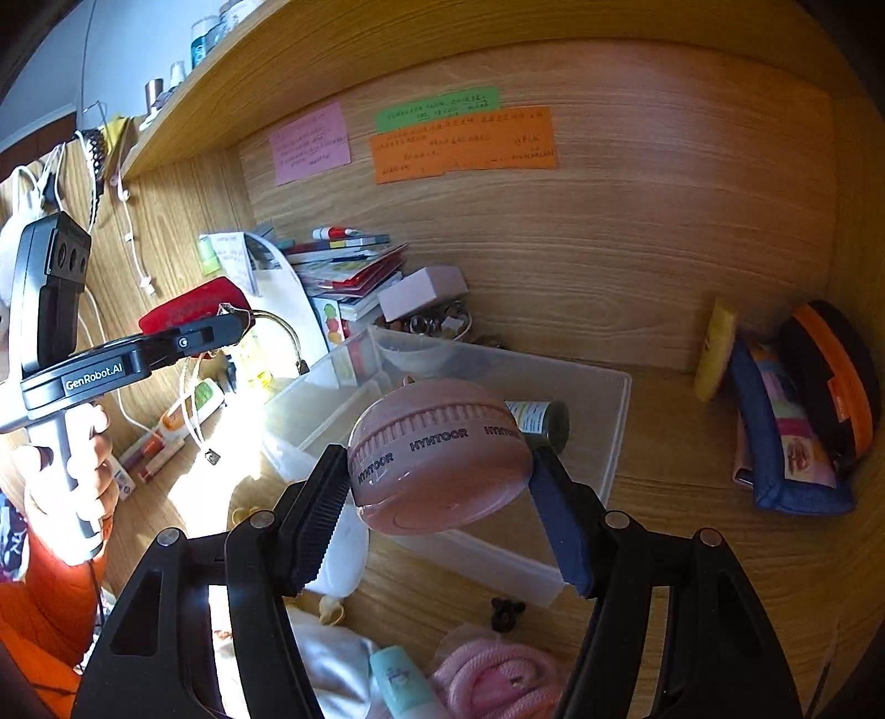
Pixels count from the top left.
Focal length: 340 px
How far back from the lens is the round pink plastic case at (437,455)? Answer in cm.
9
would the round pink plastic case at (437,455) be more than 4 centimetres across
yes
